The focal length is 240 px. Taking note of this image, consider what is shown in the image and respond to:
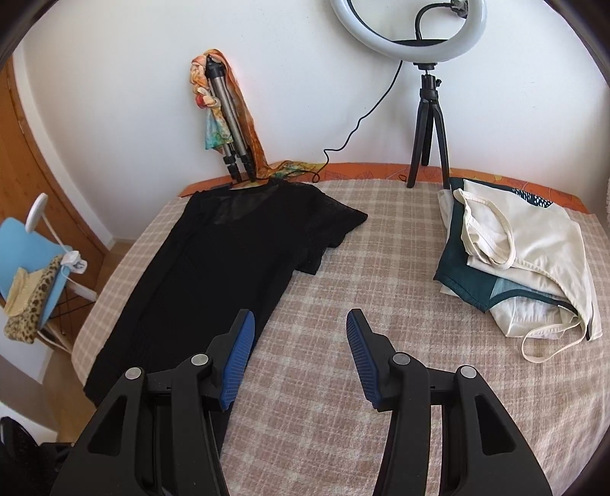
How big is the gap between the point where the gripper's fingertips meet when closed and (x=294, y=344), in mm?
155

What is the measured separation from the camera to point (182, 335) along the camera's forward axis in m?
0.313

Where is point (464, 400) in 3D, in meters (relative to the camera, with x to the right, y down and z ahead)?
(0.052, 0.046, 0.050)

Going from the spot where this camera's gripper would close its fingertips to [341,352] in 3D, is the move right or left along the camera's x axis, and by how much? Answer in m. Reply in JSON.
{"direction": "right", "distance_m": 0.044}

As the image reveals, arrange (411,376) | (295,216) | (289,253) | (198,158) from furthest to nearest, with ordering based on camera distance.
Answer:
(198,158)
(295,216)
(289,253)
(411,376)

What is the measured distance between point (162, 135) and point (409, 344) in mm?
772

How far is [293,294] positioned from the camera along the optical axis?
1.022ft

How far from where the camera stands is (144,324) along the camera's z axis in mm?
343

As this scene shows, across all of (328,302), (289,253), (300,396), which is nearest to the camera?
(300,396)

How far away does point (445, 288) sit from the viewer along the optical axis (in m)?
0.247

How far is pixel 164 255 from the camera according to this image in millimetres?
443

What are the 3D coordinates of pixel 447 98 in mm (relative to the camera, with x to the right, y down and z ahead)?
(274, -290, 305)

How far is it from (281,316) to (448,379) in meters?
0.245

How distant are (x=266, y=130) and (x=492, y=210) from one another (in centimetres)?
47.1

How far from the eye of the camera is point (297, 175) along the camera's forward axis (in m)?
0.497

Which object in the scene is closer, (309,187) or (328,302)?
(328,302)

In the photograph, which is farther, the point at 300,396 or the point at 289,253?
the point at 289,253

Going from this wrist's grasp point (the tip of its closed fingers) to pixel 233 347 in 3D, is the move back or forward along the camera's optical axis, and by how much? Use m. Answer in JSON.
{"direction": "back", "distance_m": 0.045}

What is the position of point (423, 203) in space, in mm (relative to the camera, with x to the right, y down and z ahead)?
(202, -82, 346)

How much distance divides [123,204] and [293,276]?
1.105 meters

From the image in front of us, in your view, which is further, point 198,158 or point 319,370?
point 198,158

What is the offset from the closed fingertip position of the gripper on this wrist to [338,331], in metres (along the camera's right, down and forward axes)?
(0.042, 0.054, 0.133)

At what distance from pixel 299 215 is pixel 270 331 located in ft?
0.648

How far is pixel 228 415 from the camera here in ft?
0.736

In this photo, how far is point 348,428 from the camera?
0.624 feet

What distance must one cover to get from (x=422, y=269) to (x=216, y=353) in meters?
0.278

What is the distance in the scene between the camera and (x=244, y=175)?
554 millimetres
